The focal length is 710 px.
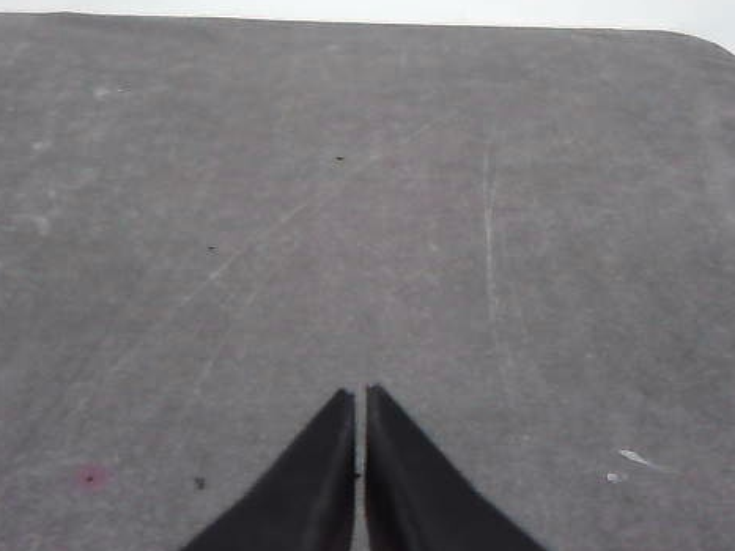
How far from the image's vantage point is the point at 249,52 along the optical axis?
600 mm

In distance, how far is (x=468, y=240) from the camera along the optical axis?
38.3 cm

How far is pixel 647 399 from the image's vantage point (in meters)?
0.295

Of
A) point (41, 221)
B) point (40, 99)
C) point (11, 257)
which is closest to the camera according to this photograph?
point (11, 257)

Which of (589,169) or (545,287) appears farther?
(589,169)

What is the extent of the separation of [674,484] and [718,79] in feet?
1.527

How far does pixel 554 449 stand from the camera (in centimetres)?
27.0

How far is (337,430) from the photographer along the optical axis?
0.353ft

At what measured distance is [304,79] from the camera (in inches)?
22.03

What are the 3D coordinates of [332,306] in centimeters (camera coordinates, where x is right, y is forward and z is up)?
(-1.6, 33.1, -1.4)

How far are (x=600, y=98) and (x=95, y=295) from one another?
41.4 centimetres

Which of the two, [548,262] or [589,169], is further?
[589,169]

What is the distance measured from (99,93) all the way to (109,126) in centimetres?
6.0

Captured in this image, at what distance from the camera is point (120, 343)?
30.1 cm

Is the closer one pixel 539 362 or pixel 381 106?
pixel 539 362

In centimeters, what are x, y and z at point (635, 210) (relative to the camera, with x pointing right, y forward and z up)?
(15.7, 41.9, 3.8)

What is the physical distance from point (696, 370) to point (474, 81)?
0.338m

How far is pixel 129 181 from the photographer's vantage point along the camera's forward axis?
412 millimetres

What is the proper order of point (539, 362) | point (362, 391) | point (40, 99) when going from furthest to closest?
point (40, 99) > point (539, 362) > point (362, 391)

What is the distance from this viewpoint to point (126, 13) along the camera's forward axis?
0.660 m

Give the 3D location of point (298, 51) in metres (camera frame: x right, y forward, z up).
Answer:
(-0.060, 0.611, 0.195)

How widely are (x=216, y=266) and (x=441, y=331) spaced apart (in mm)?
115
